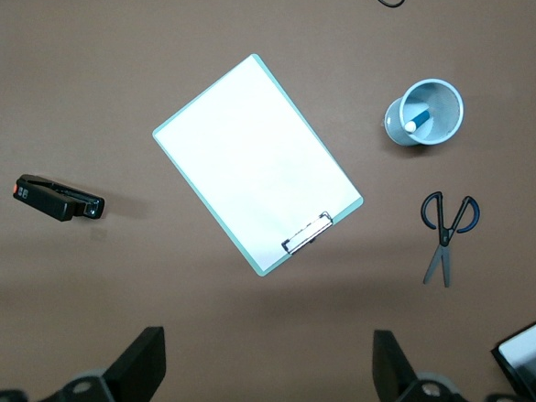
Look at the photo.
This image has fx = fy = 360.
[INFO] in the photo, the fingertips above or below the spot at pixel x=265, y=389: above
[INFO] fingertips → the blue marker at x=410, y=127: 391 millimetres
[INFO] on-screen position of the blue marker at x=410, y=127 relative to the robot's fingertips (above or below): above
